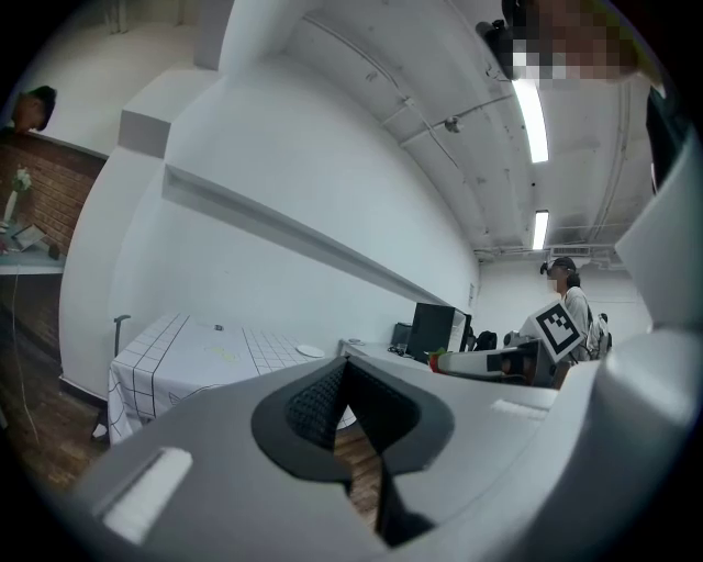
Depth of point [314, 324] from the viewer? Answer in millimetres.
Roughly 1224 millimetres
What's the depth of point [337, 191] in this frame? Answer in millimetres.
Roughly 1152 millimetres
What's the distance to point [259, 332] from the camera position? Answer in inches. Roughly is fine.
Roughly 35 inches
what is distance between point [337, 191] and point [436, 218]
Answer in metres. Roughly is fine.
Roughly 1.76 metres
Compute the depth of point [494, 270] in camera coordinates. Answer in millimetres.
Roughly 3797 millimetres
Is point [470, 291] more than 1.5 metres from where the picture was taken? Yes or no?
Yes
